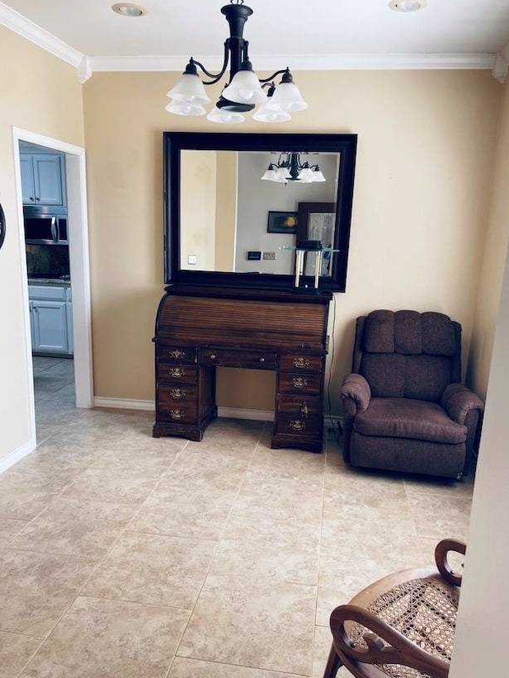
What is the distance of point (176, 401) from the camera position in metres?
3.73

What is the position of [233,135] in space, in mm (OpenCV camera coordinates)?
(-159, -1507, 3794)

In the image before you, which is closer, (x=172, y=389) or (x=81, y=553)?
(x=81, y=553)

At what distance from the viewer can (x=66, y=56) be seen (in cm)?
364

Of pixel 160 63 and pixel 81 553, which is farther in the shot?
pixel 160 63

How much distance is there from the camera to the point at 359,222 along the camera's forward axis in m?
3.80

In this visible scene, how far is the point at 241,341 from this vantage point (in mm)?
3541

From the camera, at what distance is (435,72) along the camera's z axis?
11.6 ft

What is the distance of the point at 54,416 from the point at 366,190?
305 centimetres

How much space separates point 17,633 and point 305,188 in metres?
3.20

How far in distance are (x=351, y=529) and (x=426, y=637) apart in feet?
4.16

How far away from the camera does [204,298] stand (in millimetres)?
3689

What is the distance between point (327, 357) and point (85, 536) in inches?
88.0

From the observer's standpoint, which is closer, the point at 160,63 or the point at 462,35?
the point at 462,35

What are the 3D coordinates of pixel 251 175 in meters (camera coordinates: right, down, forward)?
(-0.03, -1.23, 3.85)

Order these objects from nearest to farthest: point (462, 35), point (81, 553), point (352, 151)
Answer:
point (81, 553) < point (462, 35) < point (352, 151)

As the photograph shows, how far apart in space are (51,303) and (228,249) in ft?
9.01

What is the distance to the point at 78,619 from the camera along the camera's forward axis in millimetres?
1999

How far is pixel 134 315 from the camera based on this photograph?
13.8 ft

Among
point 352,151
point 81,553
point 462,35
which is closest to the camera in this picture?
point 81,553

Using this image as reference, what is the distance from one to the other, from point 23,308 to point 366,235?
2463 mm

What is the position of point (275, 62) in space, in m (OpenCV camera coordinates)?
(0.15, -1.97, 3.65)

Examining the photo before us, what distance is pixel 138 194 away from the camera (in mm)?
4014
